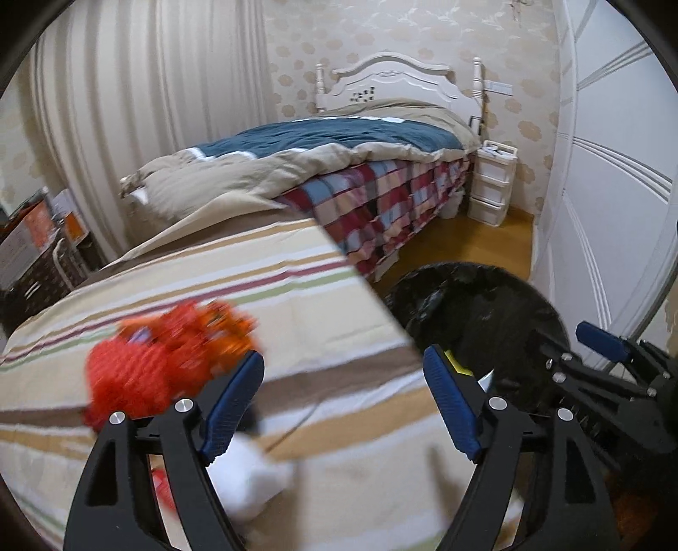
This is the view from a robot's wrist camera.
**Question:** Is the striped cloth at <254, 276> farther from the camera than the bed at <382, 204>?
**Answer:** no

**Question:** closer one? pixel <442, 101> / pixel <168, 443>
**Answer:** pixel <168, 443>

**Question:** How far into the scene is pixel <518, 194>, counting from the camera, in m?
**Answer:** 1.62

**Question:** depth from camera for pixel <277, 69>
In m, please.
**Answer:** 1.83

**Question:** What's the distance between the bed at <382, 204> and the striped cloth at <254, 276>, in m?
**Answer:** 0.61

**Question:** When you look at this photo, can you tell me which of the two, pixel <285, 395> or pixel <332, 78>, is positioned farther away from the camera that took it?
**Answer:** pixel <332, 78>

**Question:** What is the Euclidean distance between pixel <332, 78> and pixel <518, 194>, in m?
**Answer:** 2.01

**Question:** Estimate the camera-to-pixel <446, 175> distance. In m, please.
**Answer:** 1.20

